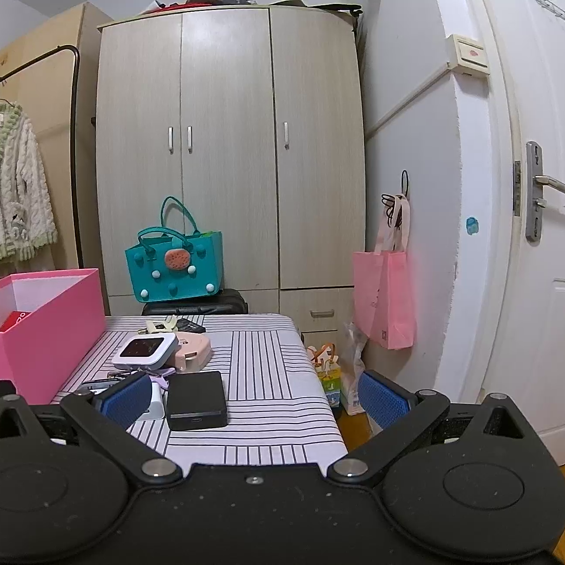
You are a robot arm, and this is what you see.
Give the depth of the table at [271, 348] relative to the camera. Roughly is fine.
approx. 477 mm
Width of the black box greater than 90 mm?
no
Depth to the black box, please. Roughly is fine.
approx. 320 mm
